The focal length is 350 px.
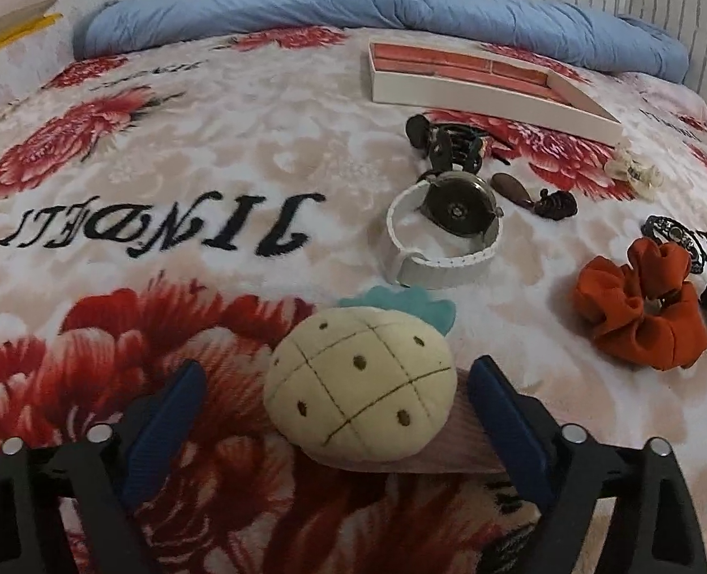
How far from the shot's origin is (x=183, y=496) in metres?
0.092

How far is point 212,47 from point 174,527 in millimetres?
793

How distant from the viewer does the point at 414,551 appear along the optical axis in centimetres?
8.7

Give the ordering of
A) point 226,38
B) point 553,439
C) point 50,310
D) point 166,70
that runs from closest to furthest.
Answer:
point 553,439
point 50,310
point 166,70
point 226,38

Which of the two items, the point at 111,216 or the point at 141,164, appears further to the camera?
the point at 141,164

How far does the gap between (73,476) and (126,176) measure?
255 mm

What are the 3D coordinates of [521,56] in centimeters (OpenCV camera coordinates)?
(41.4, -54.4, 63.7)

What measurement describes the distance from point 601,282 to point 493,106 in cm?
25.8

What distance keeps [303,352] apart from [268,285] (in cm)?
7.0

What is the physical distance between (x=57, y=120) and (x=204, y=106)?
30.9 cm

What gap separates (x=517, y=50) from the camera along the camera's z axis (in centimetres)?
69.8

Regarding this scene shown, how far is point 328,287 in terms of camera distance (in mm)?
166

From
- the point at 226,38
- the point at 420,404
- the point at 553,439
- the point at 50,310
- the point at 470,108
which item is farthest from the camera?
the point at 226,38

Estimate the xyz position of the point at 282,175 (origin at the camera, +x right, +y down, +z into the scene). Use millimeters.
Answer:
(-48, -77, 228)

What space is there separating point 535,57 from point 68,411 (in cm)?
104.1

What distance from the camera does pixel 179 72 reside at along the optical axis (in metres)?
0.440

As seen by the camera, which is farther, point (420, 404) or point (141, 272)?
point (141, 272)

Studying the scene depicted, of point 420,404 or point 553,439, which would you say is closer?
point 553,439

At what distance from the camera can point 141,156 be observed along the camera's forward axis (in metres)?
0.249

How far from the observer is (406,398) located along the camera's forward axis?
9.0 cm

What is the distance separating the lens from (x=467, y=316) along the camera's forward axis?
0.159 meters

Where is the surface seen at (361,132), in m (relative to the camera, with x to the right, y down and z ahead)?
(0.008, -0.132, 0.279)

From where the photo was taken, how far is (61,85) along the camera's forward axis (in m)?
0.506
